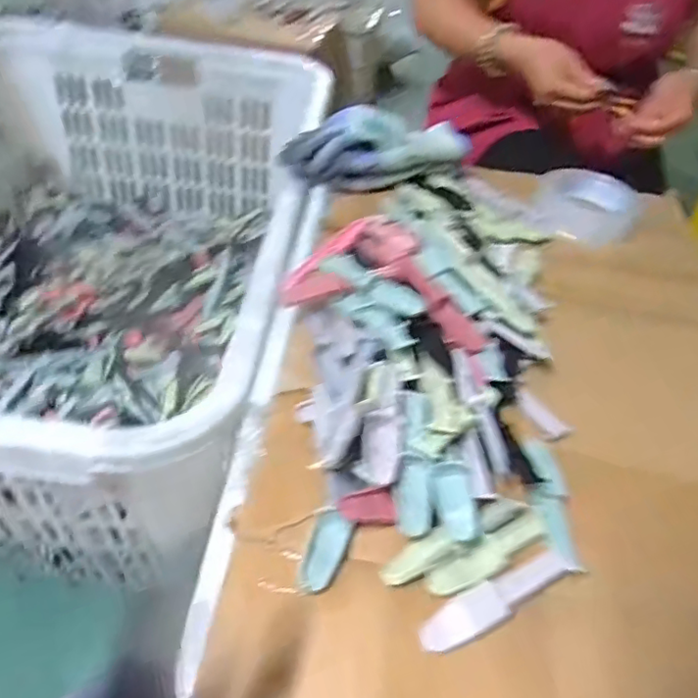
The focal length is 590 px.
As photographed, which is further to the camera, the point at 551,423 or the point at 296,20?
the point at 296,20

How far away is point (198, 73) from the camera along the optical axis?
1031 millimetres

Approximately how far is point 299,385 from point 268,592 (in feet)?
0.528

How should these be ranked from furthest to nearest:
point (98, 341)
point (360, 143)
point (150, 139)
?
point (150, 139), point (98, 341), point (360, 143)

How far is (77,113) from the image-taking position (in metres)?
1.085

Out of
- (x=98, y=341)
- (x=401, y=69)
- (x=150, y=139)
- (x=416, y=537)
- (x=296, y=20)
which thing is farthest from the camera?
(x=401, y=69)

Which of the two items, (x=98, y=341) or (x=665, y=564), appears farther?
(x=98, y=341)

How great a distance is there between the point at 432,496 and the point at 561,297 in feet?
1.023

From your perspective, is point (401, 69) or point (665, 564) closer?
point (665, 564)

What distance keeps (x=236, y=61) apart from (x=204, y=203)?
28.7cm

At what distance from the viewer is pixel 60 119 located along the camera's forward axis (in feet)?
3.614

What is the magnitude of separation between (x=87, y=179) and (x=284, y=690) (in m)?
1.131

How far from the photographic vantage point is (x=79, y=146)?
113.6 centimetres

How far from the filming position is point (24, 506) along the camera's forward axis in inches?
22.20

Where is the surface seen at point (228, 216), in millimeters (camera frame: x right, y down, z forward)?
(-245, -271, 1200)

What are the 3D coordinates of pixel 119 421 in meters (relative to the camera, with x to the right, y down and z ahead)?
(-0.293, 0.092, 0.750)

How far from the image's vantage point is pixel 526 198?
0.703 metres

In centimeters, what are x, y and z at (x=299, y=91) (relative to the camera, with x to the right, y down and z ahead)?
(-8.5, -44.2, 101.3)

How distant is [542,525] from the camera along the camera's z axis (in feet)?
1.278

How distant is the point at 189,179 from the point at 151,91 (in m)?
0.172

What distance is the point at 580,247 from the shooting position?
647 millimetres

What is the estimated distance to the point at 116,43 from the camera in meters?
1.002

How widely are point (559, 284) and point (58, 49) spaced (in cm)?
92.9
